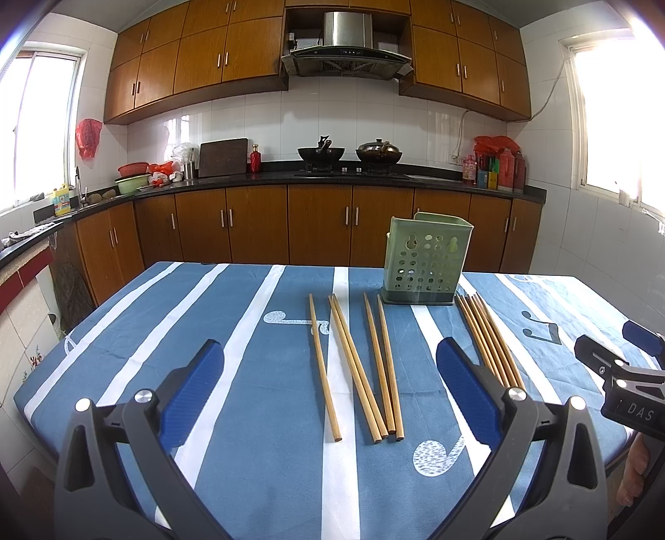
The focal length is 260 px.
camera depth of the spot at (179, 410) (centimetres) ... 6.7
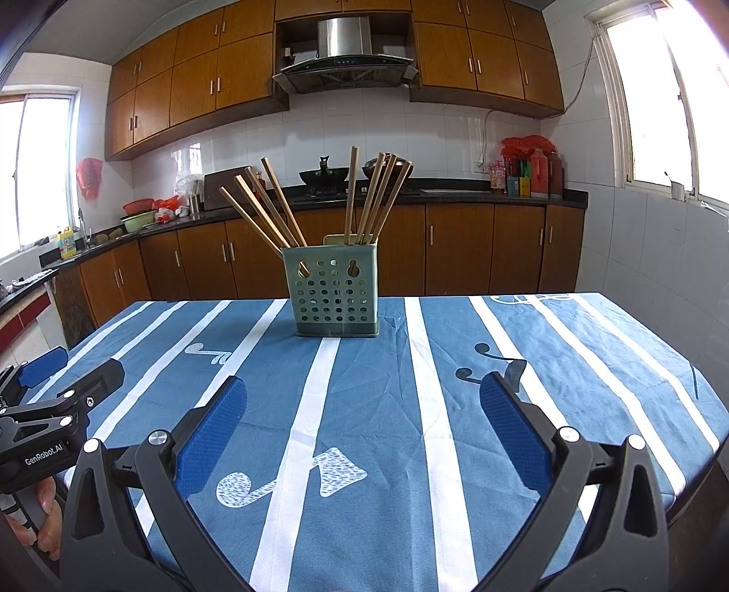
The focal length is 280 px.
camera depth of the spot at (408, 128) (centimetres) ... 175.4
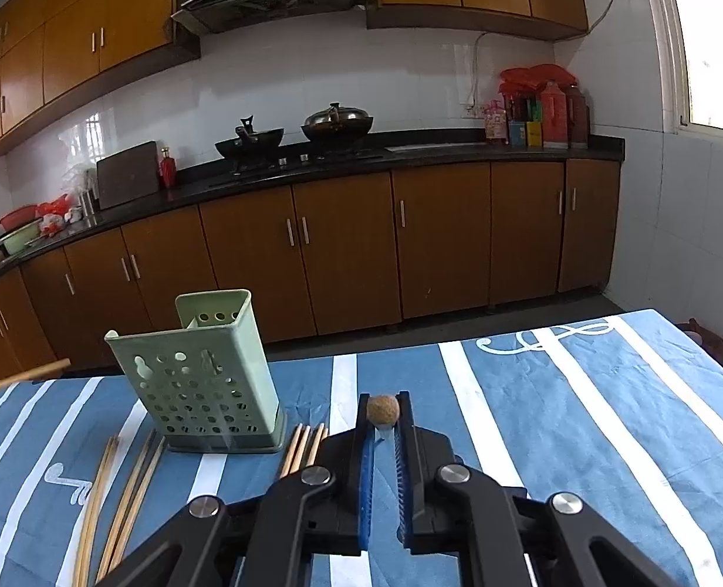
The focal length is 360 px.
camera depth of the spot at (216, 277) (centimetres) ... 140.8
